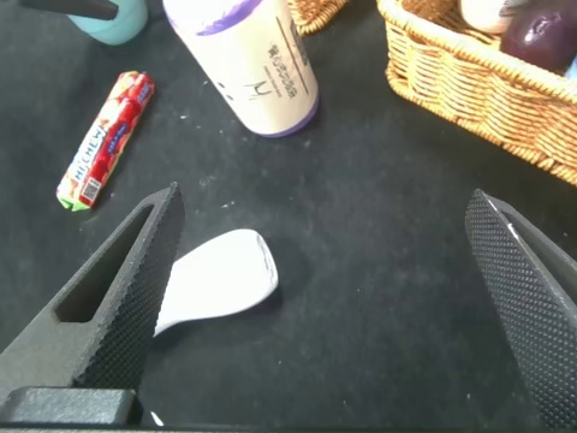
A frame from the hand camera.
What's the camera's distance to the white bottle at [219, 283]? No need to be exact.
The depth is 24 centimeters.
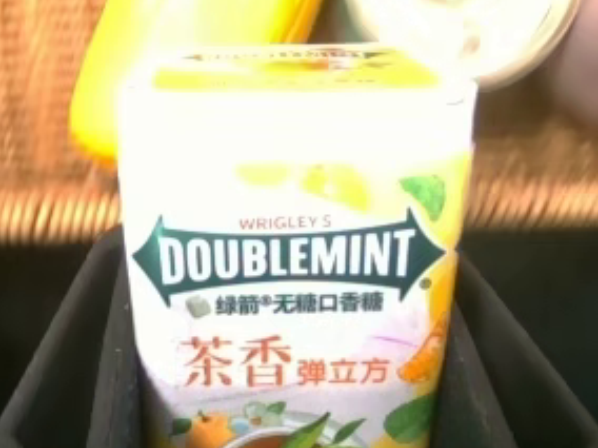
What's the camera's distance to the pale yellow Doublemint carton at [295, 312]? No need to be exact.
The depth is 8 centimeters.
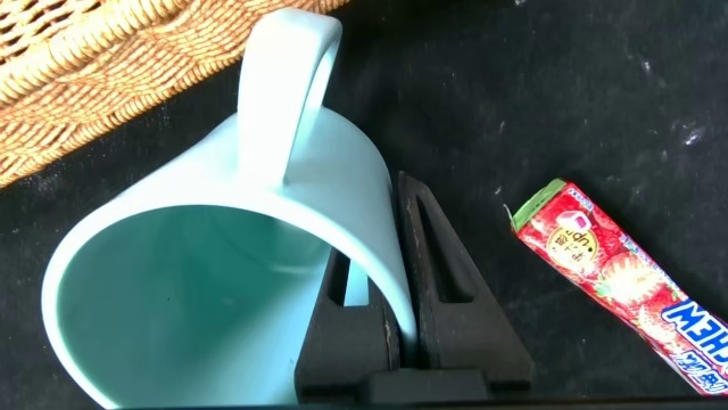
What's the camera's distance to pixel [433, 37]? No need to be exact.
The depth is 15 centimeters.
